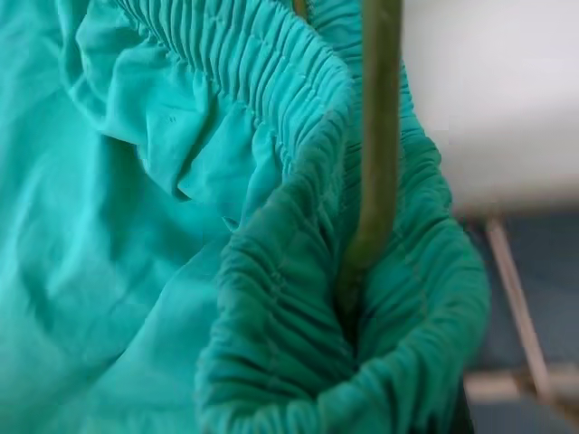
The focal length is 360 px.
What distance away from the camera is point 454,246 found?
0.238ft

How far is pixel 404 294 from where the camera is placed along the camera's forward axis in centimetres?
7.3

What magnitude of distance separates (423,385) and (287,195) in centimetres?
4.3

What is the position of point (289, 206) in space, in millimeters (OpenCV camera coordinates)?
(1, -2, 70)

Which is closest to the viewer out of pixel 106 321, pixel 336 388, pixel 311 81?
pixel 336 388

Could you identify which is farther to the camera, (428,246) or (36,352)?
(36,352)

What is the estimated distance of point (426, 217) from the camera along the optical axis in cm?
7.7

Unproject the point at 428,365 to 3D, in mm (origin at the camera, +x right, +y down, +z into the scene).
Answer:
(25, 27, 63)

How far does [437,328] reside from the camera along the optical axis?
0.065m

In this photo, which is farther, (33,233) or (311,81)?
(33,233)

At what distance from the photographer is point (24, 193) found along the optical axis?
5.58 inches

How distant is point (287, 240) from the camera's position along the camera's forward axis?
2.74 inches

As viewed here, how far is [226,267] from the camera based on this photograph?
6.9 cm

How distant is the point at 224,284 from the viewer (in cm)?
6.9

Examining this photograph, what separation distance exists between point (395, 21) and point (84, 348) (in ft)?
0.502

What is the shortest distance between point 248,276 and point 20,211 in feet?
0.408

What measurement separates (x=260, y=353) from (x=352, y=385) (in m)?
0.017

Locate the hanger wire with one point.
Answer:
(377, 136)
